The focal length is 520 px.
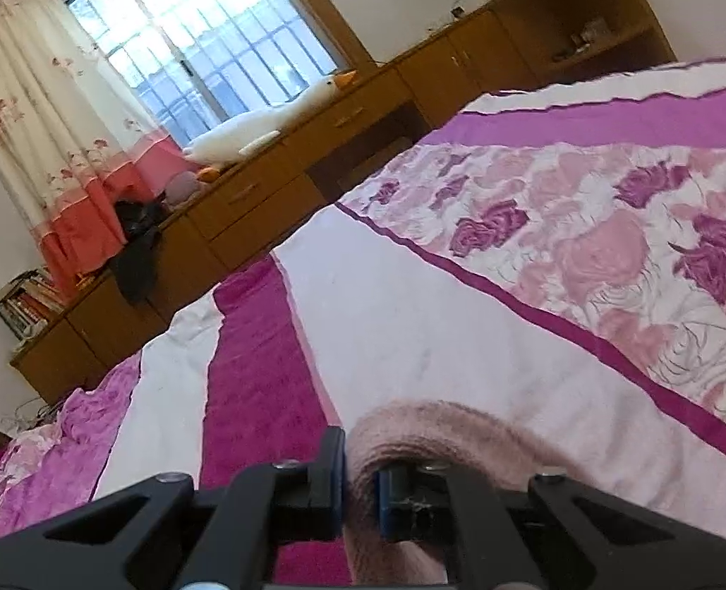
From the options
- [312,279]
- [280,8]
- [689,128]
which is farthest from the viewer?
[280,8]

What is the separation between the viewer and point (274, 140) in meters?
2.249

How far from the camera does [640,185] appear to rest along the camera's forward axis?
45.6cm

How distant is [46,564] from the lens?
53 mm

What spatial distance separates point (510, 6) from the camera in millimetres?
1899

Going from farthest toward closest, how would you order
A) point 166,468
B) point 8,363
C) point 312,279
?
point 8,363, point 312,279, point 166,468

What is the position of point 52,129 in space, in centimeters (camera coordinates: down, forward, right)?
(-82.5, 217.8, -151.7)

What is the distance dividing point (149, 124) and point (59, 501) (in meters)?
2.140

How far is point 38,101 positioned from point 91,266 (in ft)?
2.980

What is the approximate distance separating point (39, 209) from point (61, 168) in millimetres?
262

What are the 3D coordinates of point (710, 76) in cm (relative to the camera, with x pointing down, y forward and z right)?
(-29.0, 53.6, 45.2)

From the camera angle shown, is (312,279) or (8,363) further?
(8,363)

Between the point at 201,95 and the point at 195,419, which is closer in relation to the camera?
the point at 195,419

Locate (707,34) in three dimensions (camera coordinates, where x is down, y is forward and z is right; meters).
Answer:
(-0.920, 1.384, 1.195)

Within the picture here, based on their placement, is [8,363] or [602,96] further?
[8,363]

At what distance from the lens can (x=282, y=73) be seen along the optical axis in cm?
275.2

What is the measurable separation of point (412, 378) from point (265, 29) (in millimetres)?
2758

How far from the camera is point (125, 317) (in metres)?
2.267

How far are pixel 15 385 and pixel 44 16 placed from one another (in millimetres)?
1931

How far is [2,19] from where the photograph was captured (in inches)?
81.42

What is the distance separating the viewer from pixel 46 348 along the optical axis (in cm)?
224.3

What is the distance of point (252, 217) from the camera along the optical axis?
7.490 feet

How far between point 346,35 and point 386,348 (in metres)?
2.425
